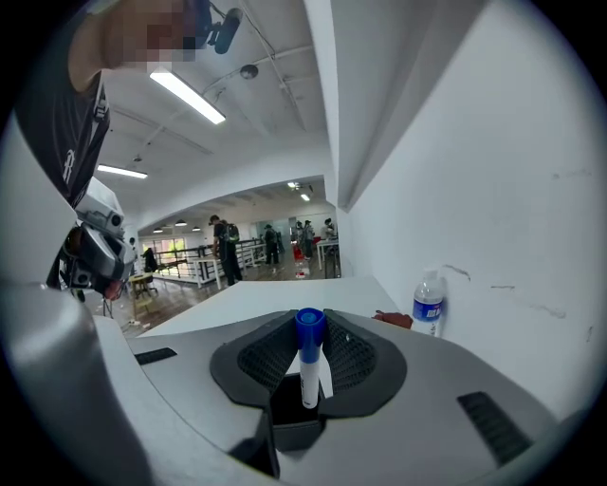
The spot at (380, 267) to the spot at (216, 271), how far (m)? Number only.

3.099

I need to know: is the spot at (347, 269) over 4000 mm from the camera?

no

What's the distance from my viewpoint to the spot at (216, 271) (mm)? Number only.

2715

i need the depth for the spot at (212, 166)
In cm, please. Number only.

275.5

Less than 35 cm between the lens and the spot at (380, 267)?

no

